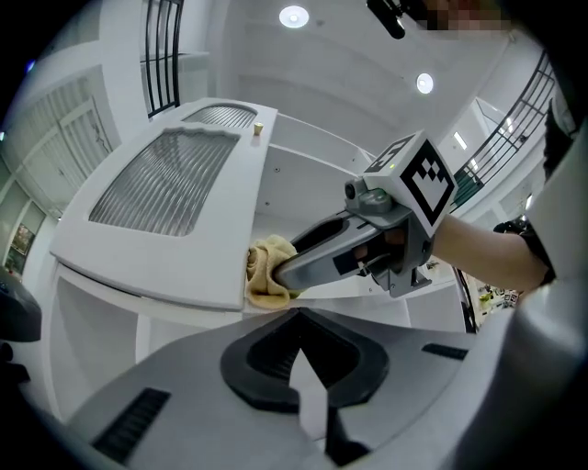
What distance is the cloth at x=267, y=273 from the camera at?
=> Roughly 4.7 inches.
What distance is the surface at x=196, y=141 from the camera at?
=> Roughly 7.8 inches.
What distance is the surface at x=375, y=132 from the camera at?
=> Roughly 103.2 inches.
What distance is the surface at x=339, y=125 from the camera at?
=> Roughly 102.5 inches.
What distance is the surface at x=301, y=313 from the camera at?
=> Roughly 3.8 inches.
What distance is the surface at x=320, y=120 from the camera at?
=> Roughly 100.6 inches.
